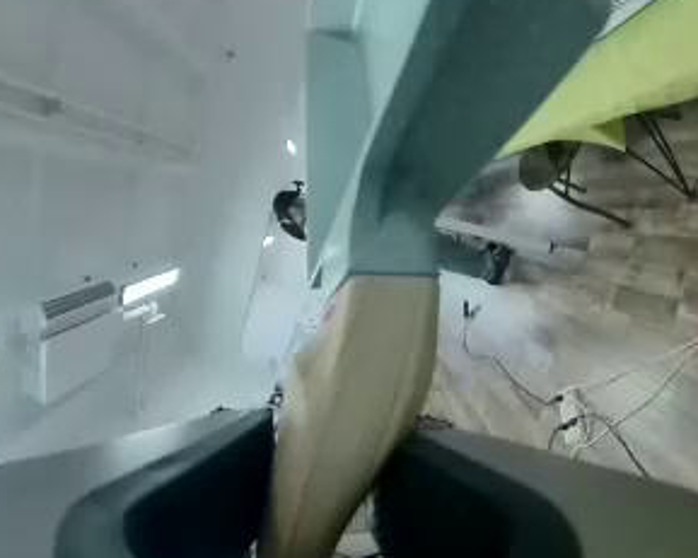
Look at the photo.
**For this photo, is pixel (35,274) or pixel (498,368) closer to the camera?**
Pixel (498,368).

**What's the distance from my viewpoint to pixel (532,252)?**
About 2.00 meters.

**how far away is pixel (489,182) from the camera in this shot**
About 2.82 meters.

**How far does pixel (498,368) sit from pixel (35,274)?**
About 3.62 meters.

